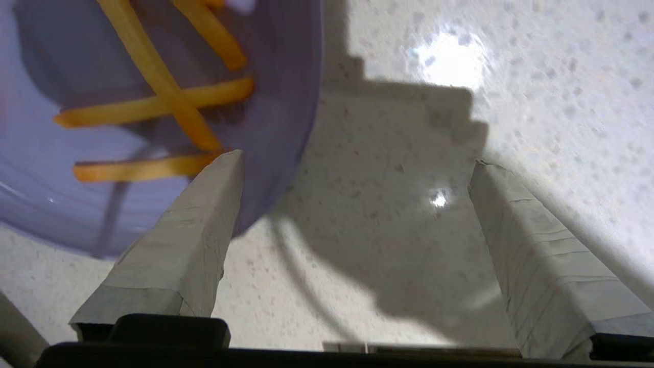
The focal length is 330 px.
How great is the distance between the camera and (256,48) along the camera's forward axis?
122 millimetres

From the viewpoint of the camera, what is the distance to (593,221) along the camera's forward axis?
0.15m

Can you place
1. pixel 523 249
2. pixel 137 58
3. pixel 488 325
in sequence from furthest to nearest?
pixel 488 325 > pixel 137 58 > pixel 523 249

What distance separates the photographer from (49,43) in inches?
5.21

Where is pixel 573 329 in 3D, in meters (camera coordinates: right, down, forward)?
(0.052, 0.031, 0.069)

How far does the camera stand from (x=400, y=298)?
186mm

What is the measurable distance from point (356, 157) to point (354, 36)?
4.9 cm

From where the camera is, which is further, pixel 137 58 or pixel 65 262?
pixel 65 262

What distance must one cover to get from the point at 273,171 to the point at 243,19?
58 millimetres

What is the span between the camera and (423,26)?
116 millimetres

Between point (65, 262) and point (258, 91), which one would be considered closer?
point (258, 91)

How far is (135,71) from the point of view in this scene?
0.14 metres

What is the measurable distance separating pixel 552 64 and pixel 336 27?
0.258ft

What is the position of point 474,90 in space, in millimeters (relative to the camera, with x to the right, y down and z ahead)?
(56, -36, 125)

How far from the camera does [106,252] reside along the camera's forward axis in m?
0.16

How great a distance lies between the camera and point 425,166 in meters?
0.14

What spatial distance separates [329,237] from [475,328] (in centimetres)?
10.4

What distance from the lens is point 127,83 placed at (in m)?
0.14

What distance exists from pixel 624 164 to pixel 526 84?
5.6 centimetres

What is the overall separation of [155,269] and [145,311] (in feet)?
0.03

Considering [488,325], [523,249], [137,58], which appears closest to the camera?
[523,249]

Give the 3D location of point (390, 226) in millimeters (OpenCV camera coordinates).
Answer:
(31, 21, 162)
